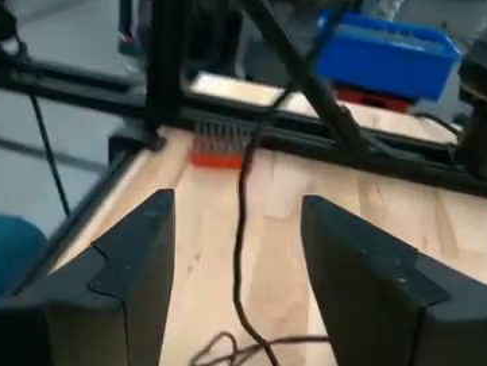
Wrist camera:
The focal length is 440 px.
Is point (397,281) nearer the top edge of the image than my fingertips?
no
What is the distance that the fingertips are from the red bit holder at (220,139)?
~36.6 cm
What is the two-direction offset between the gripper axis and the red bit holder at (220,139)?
1.0 cm right, then 11.5 cm down
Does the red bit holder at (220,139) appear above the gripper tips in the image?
yes
